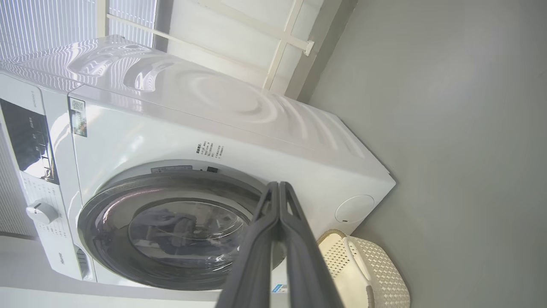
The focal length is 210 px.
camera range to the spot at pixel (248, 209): 17.4 in
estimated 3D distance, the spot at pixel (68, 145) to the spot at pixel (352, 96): 34.2 in
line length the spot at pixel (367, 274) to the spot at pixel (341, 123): 22.4 in
